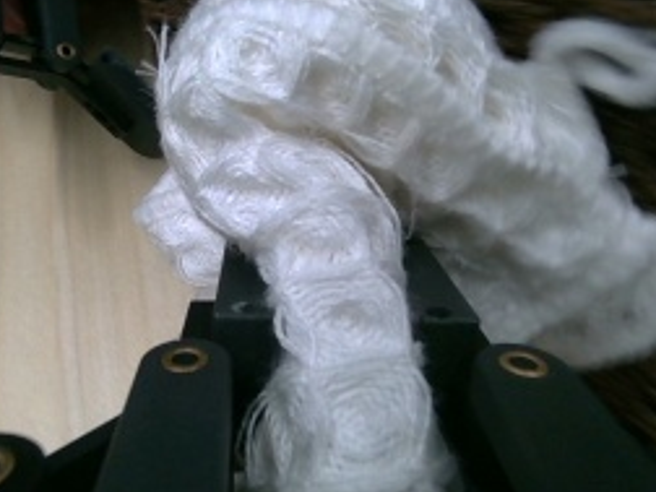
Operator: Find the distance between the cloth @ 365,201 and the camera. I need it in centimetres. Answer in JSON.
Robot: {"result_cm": 8.1}
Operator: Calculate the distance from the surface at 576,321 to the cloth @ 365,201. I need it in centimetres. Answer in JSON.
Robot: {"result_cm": 4.2}
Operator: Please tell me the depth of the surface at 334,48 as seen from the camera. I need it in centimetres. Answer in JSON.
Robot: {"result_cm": 7.5}
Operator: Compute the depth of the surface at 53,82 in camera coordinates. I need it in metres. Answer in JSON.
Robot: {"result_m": 0.166}
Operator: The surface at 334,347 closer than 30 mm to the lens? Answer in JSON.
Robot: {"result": false}
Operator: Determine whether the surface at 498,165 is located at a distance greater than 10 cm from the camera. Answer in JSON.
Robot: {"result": false}
